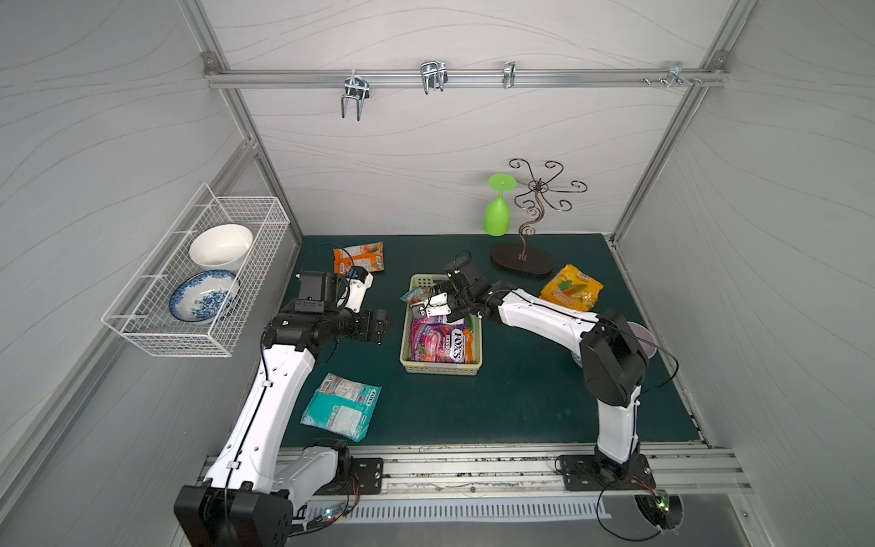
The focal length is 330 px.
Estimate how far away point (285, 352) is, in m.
0.479
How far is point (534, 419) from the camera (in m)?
0.837
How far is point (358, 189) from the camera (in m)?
1.098
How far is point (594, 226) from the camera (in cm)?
126.8
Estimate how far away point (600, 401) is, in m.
0.535
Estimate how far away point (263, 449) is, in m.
0.403
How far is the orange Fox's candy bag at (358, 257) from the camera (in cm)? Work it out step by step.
True size ~ 17.5 cm
Opposite edges: (332, 259), (383, 255)
Size in the image = sqrt((383 - 332)**2 + (259 - 255)**2) = 51 px
Depth = focal length * true size / size in the image = 330 * 17.5 / 51 = 113.2 cm
